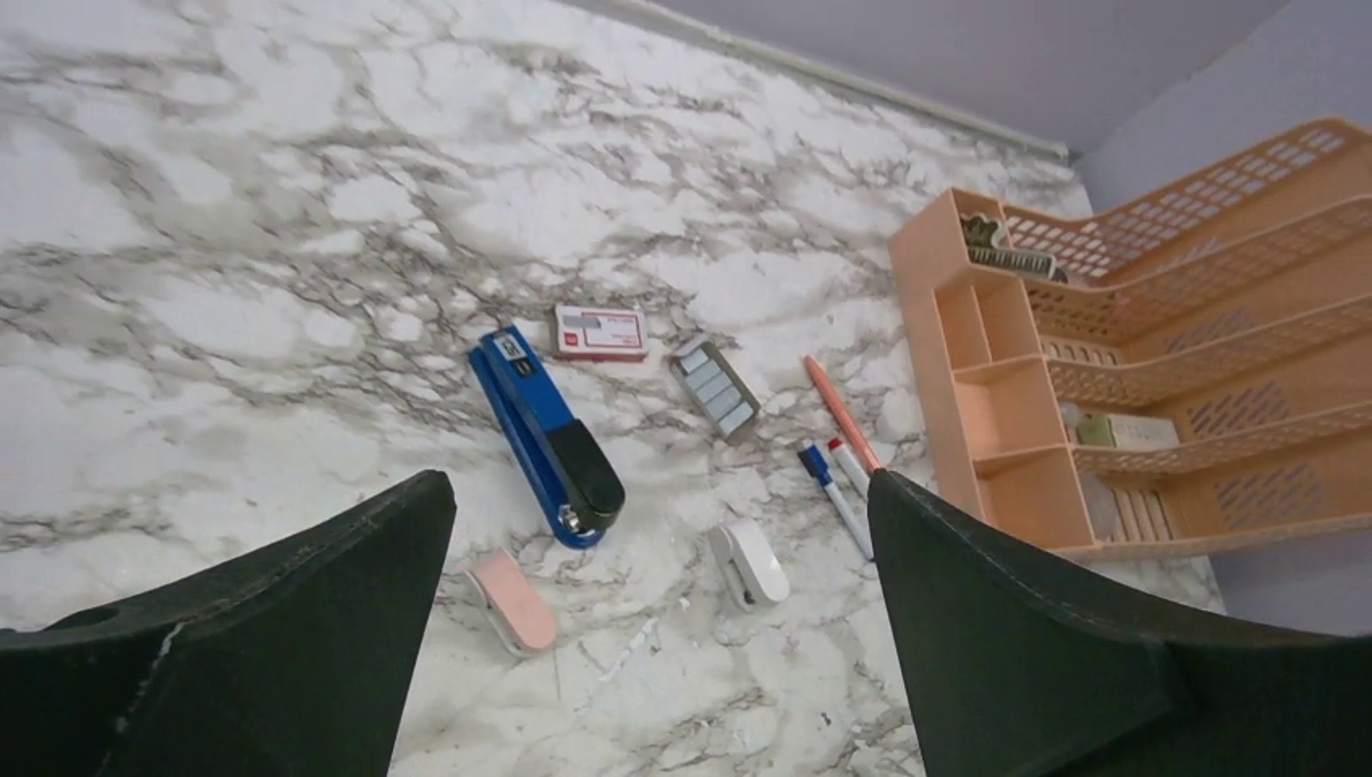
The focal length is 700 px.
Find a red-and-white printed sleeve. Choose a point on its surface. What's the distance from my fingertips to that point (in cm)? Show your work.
Where the fingertips would meet: pixel (658, 486), depth ≈ 14.9 cm
Red-and-white printed sleeve: pixel (601, 332), depth ≈ 50.5 cm
Ahead = object depth - fingertip depth = 50.5 - 14.9 = 35.6 cm
Right of the fingertips ≈ -5.8 cm
Down from the fingertips ≈ -6.5 cm
Distance = √(ahead² + right² + down²) = √(35.6² + (-5.8)² + (-6.5)²) = 36.7 cm
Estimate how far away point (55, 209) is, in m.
0.40
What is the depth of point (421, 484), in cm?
13.3
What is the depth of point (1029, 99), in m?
0.86
